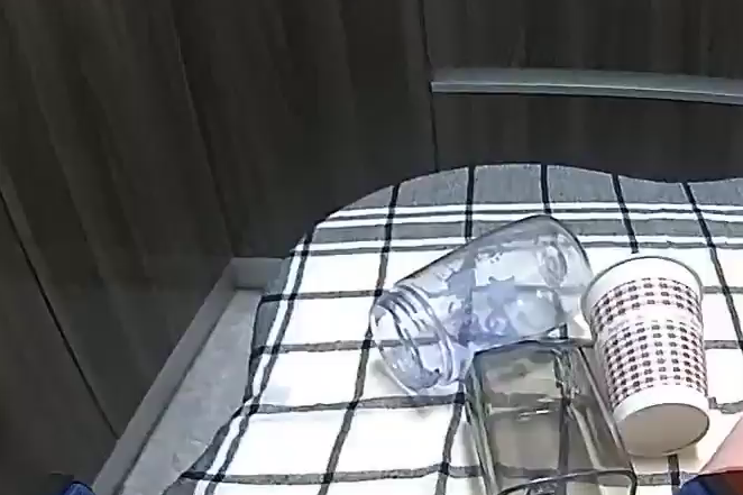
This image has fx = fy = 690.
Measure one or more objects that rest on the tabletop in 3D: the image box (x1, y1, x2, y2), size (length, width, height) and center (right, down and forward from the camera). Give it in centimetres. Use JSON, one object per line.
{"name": "patterned paper cup", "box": [583, 256, 709, 458], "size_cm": [8.7, 6.4, 6.4], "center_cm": [14.7, 6.2, 34.2]}

